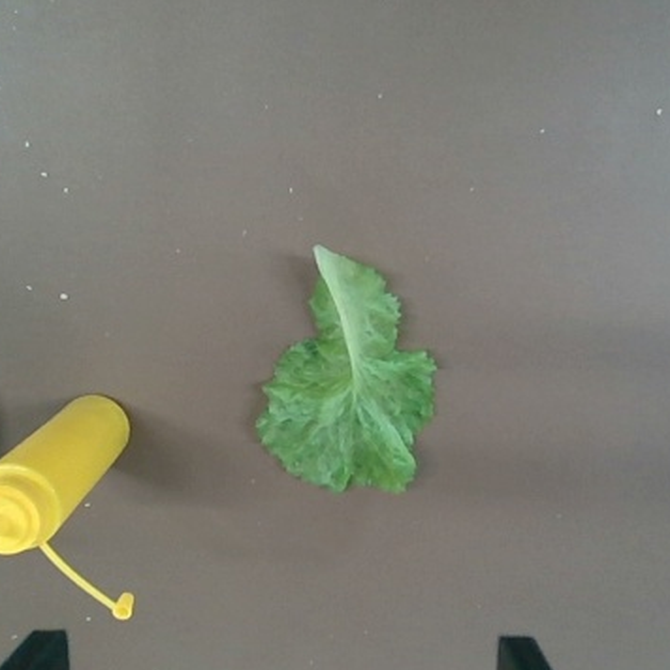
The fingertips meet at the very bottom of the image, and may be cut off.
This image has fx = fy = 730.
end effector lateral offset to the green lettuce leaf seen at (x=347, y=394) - right: 2.0 cm
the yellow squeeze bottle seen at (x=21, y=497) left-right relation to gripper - left
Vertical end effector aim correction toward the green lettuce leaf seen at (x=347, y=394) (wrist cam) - up
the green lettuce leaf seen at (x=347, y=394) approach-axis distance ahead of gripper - 31.5 cm
